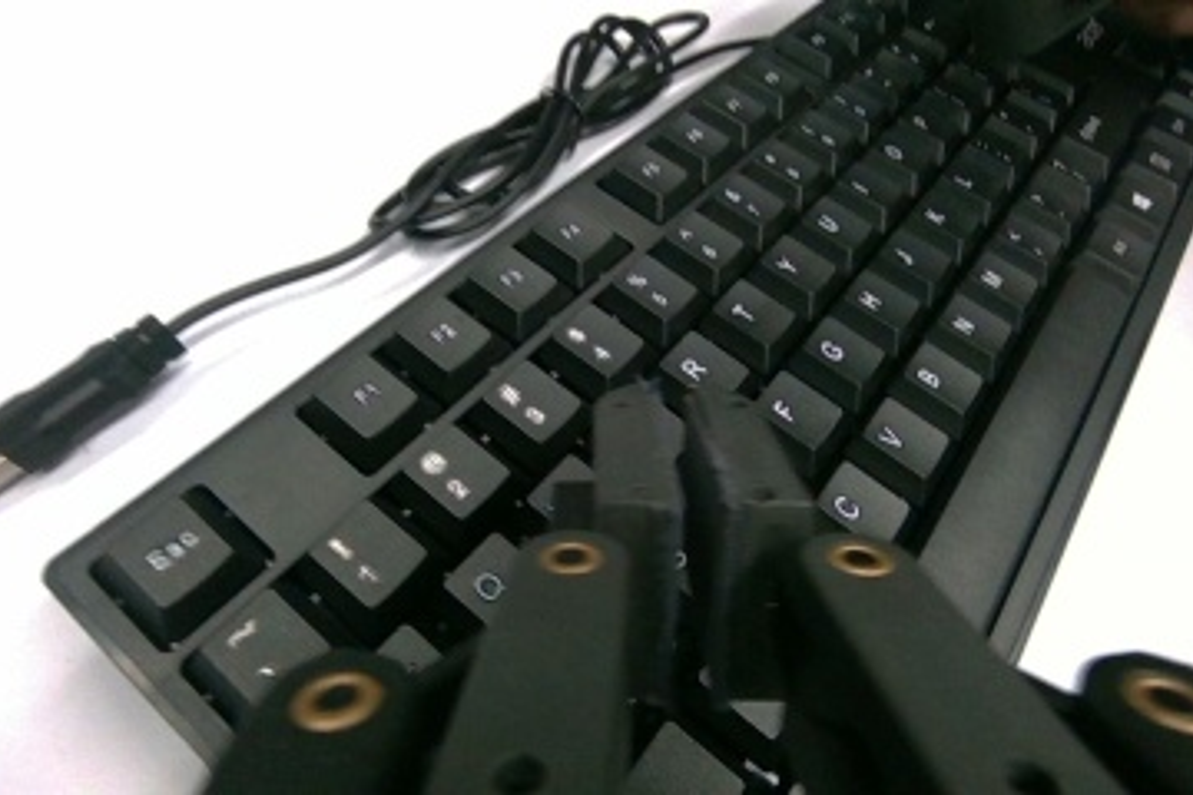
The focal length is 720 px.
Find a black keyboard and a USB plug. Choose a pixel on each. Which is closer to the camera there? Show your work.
Black keyboard: pixel (873, 243), depth ~ 17.1 cm
USB plug: pixel (38, 425), depth ~ 12.9 cm
Comparison: 12.9 < 17.1
Answer: USB plug
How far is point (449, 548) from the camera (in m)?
0.118
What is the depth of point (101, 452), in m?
0.137
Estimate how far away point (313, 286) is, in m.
0.166
